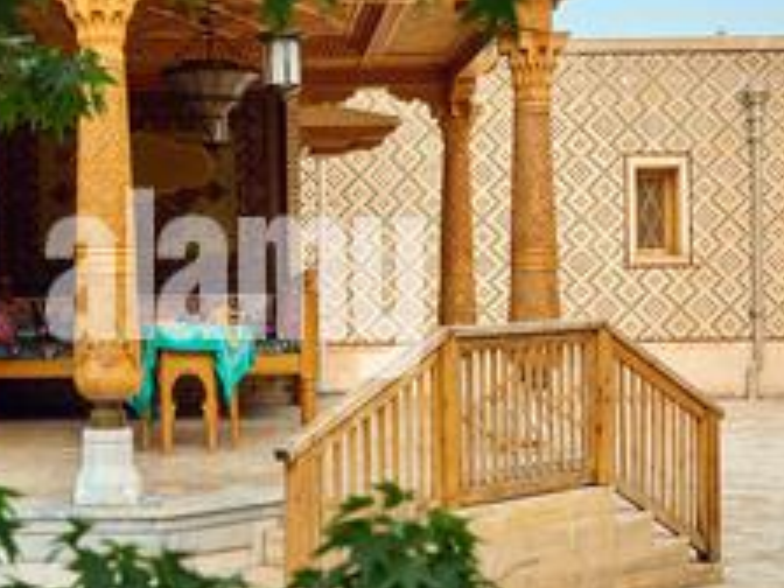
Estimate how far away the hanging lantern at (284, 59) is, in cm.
889.1
